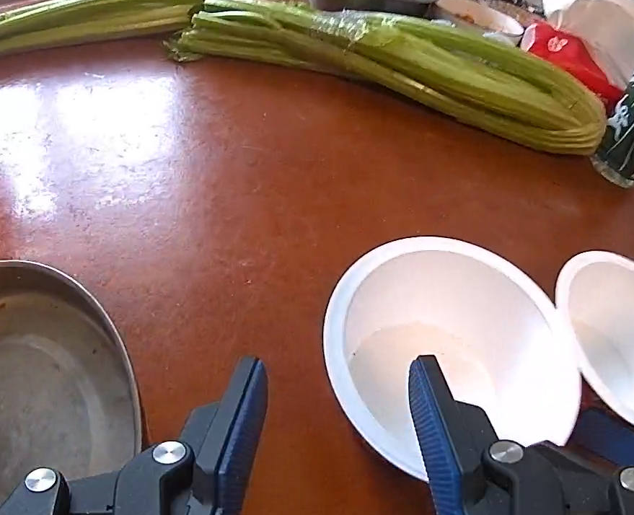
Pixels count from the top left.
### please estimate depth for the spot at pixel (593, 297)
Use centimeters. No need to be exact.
approximately 22 cm

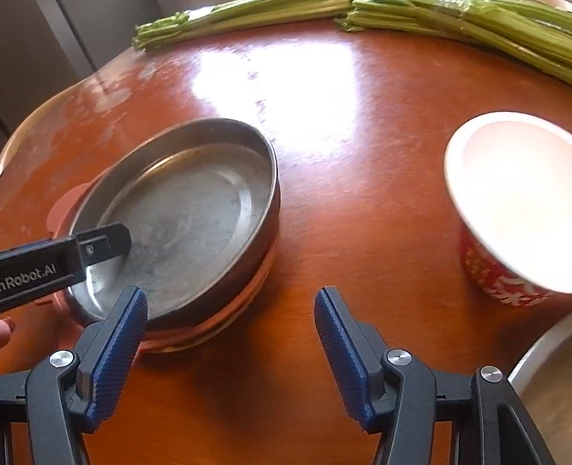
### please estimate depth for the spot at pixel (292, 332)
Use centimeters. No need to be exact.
approximately 16 cm

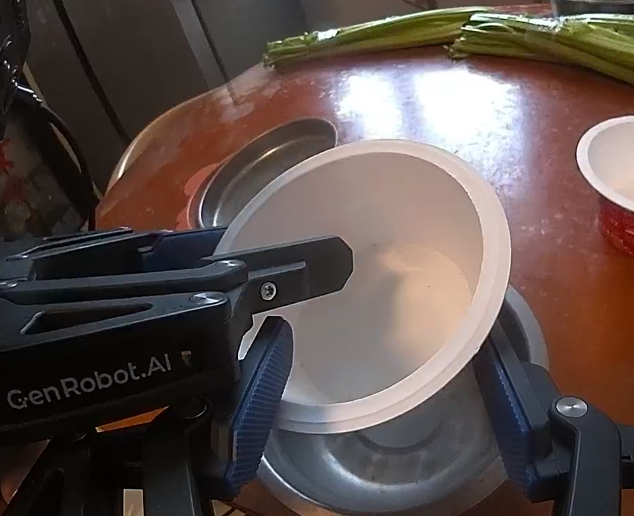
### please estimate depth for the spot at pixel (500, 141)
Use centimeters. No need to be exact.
approximately 33 cm

